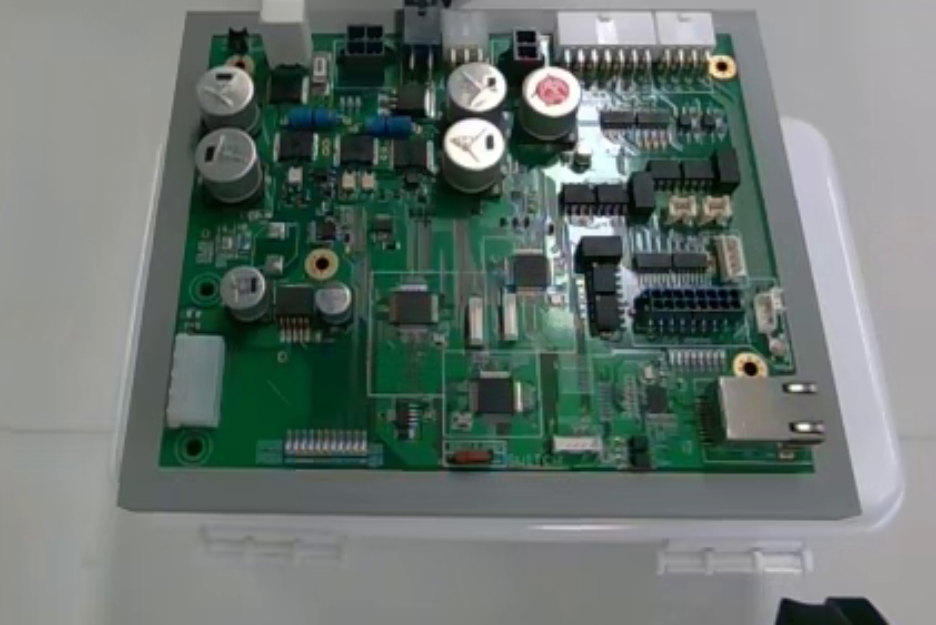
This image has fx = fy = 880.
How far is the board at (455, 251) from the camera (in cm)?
25.5
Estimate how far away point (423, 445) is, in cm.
23.2
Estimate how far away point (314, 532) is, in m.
0.276
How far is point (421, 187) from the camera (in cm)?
26.3
